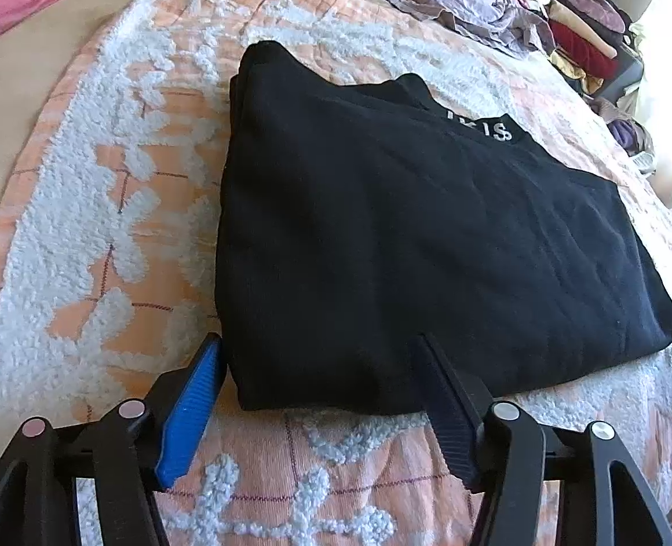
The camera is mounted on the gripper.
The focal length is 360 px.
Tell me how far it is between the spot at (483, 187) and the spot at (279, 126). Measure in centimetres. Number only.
12.9
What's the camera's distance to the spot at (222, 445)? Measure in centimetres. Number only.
11.6
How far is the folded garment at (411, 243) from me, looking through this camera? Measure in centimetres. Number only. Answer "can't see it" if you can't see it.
16.0
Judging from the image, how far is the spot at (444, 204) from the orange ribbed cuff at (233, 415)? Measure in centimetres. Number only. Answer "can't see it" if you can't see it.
can't see it
